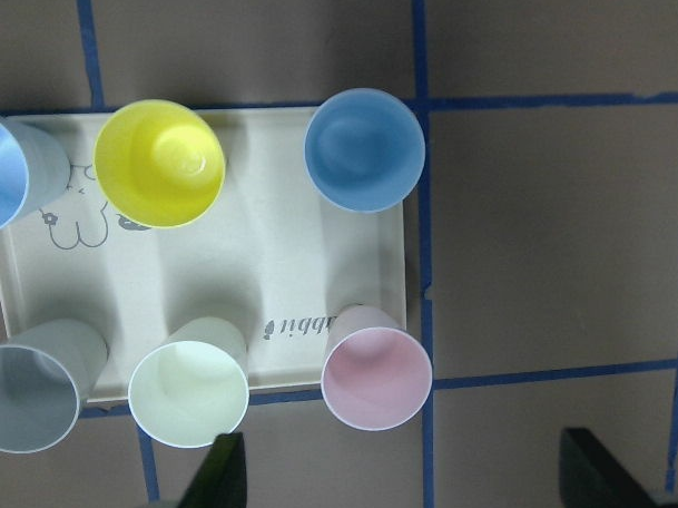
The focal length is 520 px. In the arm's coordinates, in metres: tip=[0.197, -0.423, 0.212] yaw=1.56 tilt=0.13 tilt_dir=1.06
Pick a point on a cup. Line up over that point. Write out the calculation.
Cup: at (48, 352)
Where the gripper would land: (344, 283)
Error right in the picture ≈ -0.176 m
Error up in the picture ≈ -0.016 m
Picture right, in the arm's axes = (cos(yaw), sin(yaw)) = (cos(1.56), sin(1.56)) = (0.011, 1.000)
Picture up, in the arm's axes = (-sin(yaw), cos(yaw)) = (-1.000, 0.011)
Move = error right * picture right + error up * picture up = -0.176 * (0.011, 1.000) + (-0.016) * (-1.000, 0.011) = (0.014, -0.176) m
New position = tip + move = (0.197, -0.423) + (0.014, -0.176) = (0.211, -0.599) m
Distance to move = sqrt(0.014^2 + (-0.176)^2) = 0.177 m
Lined up already (within 0.02 m)? 0.177 >= 0.02, so no
